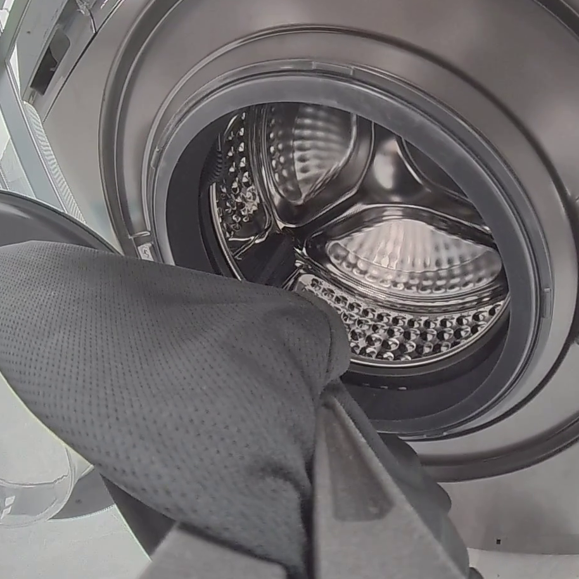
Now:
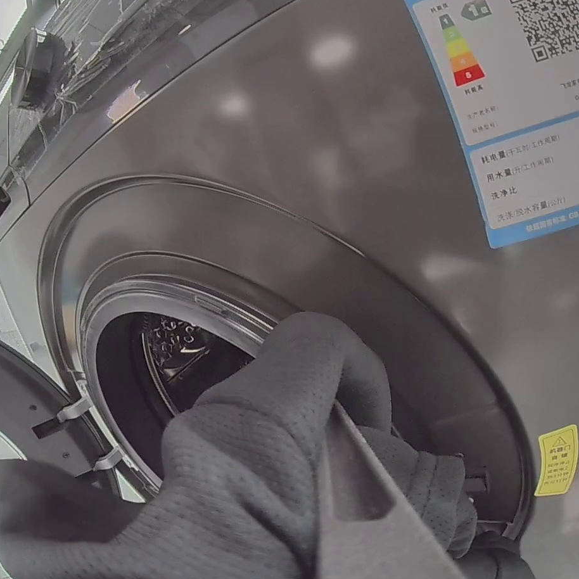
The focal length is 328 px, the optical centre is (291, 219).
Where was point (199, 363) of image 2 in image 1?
[266, 239]
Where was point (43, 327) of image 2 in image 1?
[103, 184]
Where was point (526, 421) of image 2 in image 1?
out of view
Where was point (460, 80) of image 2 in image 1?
out of view
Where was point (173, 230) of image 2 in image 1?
out of view
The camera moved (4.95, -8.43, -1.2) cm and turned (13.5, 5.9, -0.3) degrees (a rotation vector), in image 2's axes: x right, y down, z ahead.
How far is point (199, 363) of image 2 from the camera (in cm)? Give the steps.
Match in image 1: (266, 239)
Lens distortion: too large to triangulate
Depth ≈ 55.1 cm
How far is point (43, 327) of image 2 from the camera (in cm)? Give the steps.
Match in image 1: (103, 184)
Lens distortion: too large to triangulate
Depth ≈ 30.7 cm
